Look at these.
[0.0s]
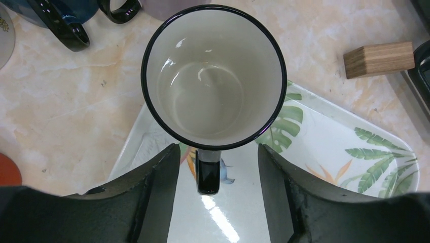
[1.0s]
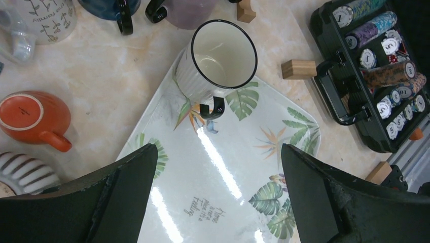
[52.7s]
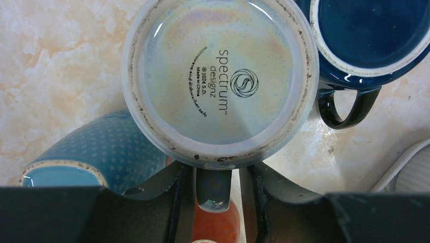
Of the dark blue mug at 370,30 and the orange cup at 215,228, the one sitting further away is the orange cup.
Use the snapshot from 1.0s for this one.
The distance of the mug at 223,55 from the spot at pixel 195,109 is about 9.2 centimeters.
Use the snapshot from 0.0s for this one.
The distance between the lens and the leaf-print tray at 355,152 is 25.0 centimeters.
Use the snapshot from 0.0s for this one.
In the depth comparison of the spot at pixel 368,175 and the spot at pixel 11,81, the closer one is the spot at pixel 11,81.
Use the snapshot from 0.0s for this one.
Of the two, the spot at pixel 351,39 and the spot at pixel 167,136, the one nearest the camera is the spot at pixel 167,136.
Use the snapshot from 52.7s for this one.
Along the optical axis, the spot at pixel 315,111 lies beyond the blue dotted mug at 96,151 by 8.8 centimeters.
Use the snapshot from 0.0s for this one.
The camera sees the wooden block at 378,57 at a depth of 22.6 centimeters.
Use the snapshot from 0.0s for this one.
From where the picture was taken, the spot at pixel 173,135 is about 12.6 centimeters away.
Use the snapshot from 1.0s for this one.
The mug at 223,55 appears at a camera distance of 33.0 centimeters.
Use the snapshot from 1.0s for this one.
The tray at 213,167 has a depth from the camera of 34.2 centimeters.
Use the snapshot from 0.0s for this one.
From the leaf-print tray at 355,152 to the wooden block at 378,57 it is 10.5 centimeters.
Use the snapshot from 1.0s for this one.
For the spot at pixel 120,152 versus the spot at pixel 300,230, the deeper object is the spot at pixel 120,152.
